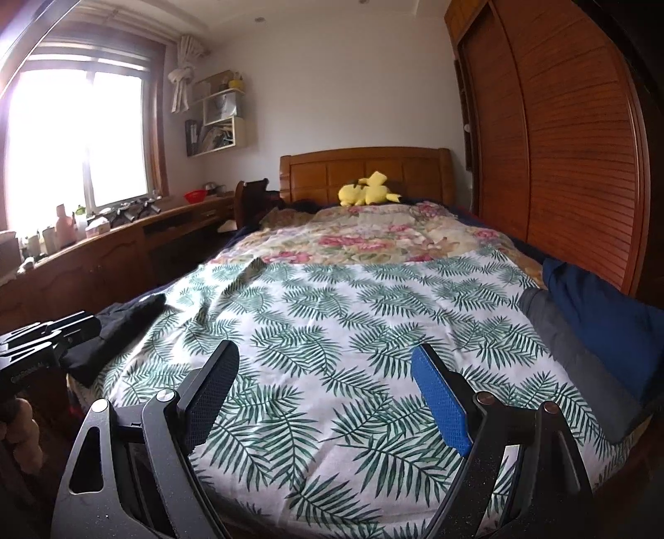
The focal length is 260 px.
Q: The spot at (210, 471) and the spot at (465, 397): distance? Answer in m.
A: 0.323 m
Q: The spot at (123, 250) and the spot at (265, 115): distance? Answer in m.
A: 1.719 m
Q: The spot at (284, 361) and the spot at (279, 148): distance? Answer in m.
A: 2.127 m
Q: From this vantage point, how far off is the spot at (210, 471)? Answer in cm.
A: 22.8 cm
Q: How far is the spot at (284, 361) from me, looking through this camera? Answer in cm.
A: 43.5 cm
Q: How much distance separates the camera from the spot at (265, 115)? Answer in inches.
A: 77.9 in
